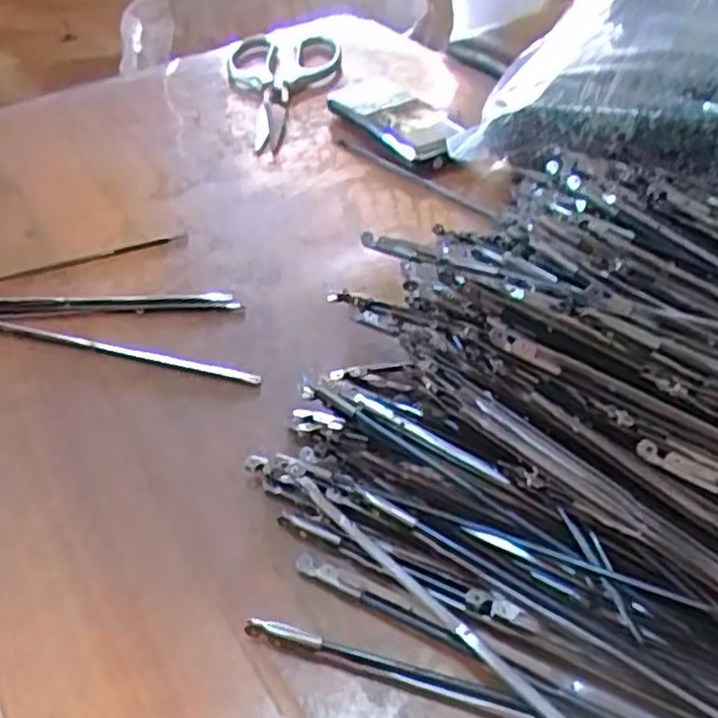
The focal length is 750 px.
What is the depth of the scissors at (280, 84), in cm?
59.8
